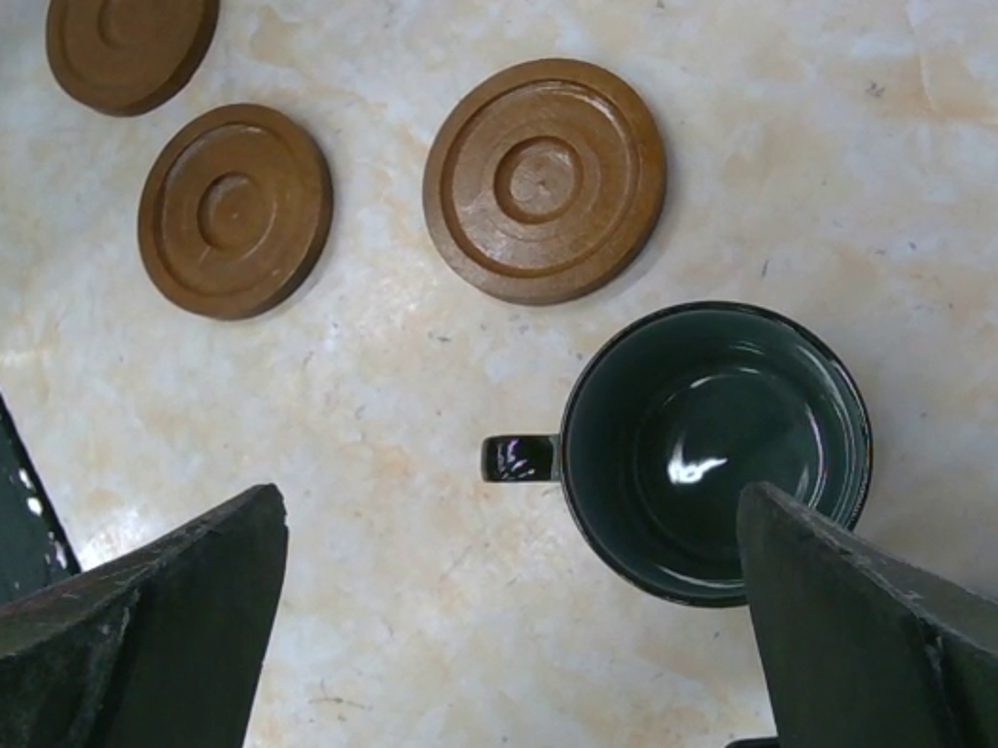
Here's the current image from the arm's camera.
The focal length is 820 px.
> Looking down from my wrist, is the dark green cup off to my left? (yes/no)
No
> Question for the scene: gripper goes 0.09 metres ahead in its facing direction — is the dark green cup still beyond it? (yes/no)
Yes
